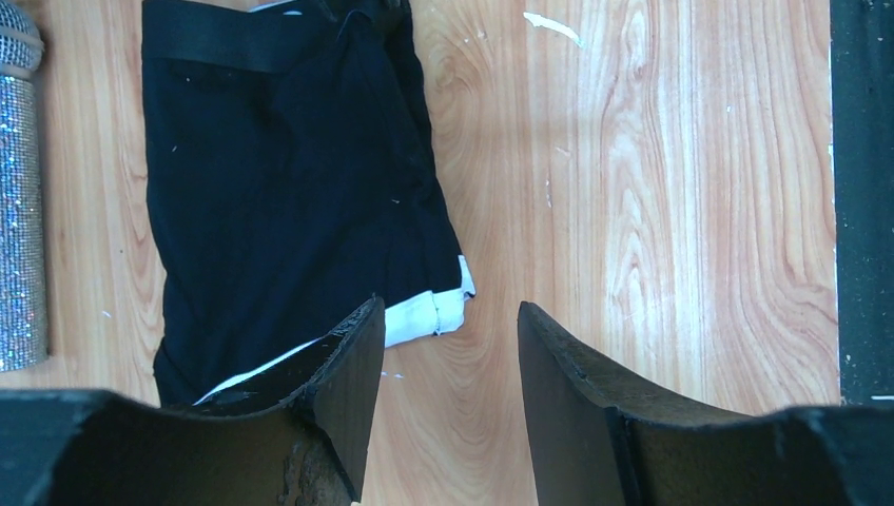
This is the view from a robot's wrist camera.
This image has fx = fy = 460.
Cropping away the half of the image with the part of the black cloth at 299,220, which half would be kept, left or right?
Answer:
Right
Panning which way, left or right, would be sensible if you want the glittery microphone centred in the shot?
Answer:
Left
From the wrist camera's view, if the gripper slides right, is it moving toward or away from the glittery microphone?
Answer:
Away from
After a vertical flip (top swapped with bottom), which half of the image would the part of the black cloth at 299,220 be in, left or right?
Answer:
Left
